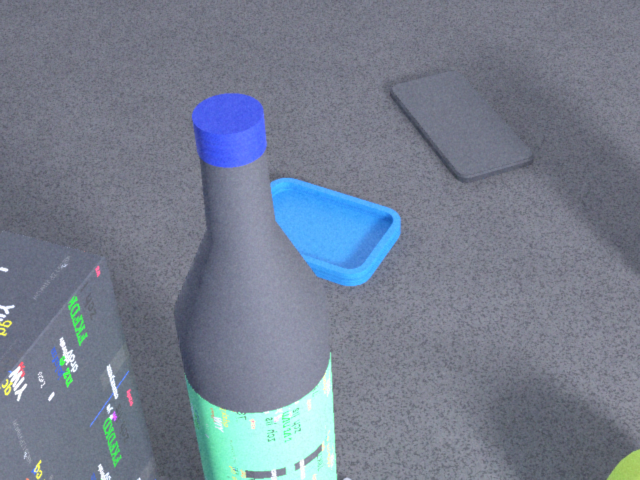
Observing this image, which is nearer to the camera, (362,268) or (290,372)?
(290,372)

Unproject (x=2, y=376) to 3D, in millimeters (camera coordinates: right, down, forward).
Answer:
(-145, 62, 468)

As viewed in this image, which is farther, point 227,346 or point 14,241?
point 14,241

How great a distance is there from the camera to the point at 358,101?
0.964 meters

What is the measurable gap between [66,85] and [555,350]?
0.549 metres

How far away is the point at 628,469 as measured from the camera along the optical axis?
57.2 cm

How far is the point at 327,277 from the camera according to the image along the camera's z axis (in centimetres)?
78.4

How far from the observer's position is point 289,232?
82.5 centimetres

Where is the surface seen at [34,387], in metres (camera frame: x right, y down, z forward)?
(-0.136, 0.070, 0.491)

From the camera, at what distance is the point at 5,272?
520mm

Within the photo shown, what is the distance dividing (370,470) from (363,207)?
0.249 metres

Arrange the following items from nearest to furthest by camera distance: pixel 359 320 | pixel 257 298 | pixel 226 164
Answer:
pixel 226 164 < pixel 257 298 < pixel 359 320

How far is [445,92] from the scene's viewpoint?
37.60 inches

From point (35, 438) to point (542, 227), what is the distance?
462mm

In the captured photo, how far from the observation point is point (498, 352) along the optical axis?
0.725m

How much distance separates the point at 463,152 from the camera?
0.886 m

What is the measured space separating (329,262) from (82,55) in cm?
40.7
